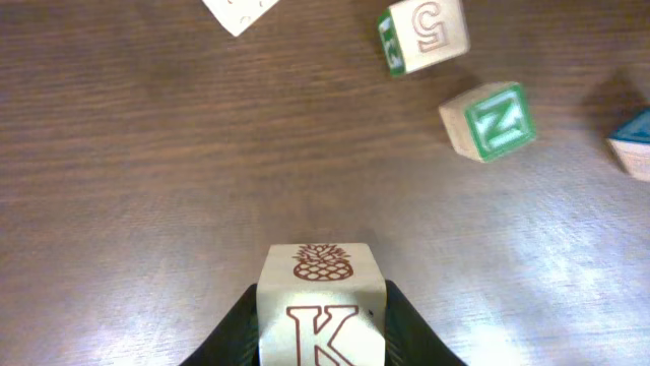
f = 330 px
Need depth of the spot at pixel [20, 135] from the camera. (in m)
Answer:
0.180 m.
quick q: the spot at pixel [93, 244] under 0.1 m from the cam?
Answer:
No.
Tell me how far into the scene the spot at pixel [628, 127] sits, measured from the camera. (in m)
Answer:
0.189 m.
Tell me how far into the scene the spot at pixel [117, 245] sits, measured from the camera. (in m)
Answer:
0.198 m.
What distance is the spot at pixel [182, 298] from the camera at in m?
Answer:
0.209 m.
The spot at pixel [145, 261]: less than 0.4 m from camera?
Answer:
Yes.
